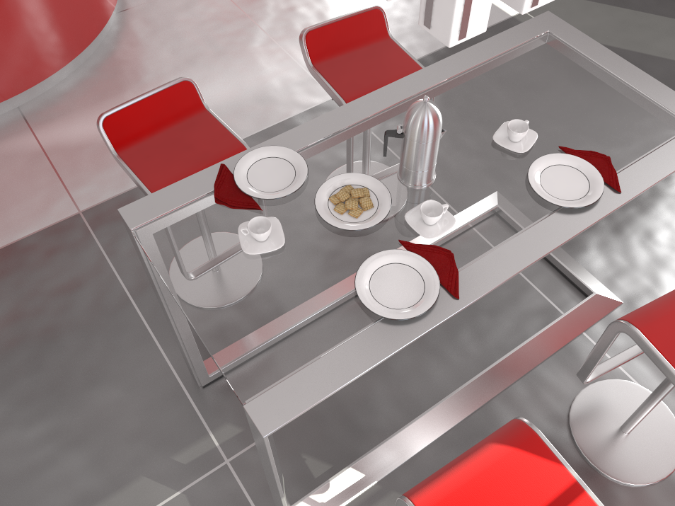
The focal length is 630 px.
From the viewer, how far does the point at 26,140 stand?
3389mm

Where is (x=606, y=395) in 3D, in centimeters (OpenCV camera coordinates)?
(106, 56, 246)

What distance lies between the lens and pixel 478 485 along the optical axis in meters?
1.55

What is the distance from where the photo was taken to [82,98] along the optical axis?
141 inches

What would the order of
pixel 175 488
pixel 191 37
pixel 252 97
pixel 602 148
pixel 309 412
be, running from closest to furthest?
pixel 602 148 < pixel 175 488 < pixel 309 412 < pixel 252 97 < pixel 191 37

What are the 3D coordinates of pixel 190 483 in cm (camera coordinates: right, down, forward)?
(-53, 84, 229)

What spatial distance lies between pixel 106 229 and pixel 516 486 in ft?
7.35

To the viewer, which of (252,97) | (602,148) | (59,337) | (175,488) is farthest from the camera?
(252,97)

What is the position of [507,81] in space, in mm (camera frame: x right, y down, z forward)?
(567, -572, 2084)

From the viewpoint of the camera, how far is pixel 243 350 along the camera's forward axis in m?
1.49

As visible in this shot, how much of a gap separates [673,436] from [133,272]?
2334 mm

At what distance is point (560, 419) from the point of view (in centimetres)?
242

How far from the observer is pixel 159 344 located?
264 cm

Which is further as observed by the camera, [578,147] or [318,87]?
[318,87]

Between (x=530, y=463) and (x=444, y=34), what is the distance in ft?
3.47

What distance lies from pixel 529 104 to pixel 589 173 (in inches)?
13.2

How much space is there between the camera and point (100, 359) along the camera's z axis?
260 centimetres

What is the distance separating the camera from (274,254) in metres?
1.66

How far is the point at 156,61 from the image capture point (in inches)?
149

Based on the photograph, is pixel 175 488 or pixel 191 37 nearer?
pixel 175 488

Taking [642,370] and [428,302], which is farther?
[642,370]

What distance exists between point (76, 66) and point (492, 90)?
272cm

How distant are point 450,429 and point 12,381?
175 centimetres
